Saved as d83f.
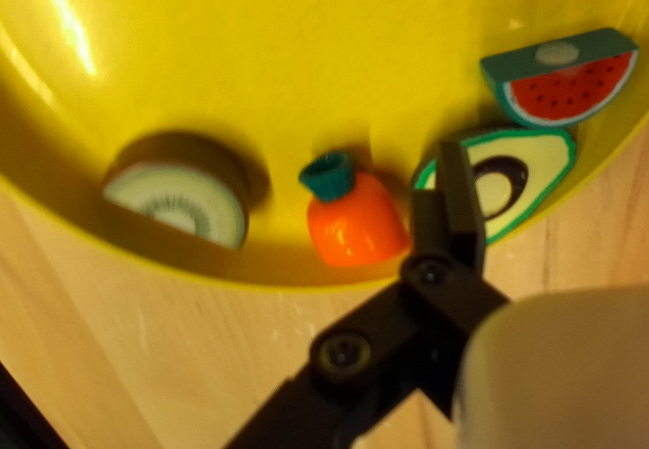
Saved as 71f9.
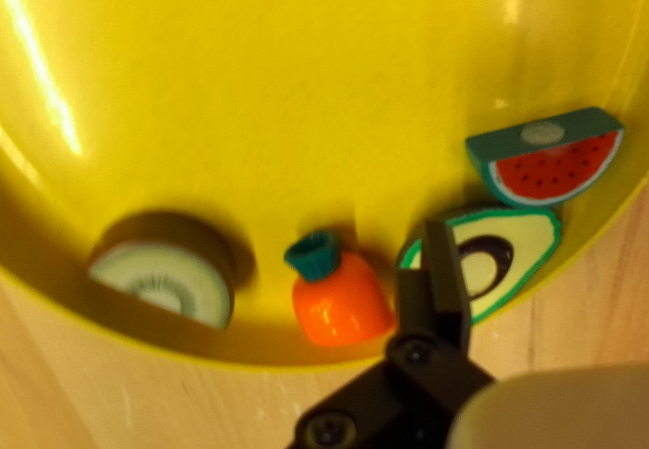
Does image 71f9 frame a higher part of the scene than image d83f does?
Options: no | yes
yes

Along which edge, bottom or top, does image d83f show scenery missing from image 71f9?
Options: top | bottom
bottom

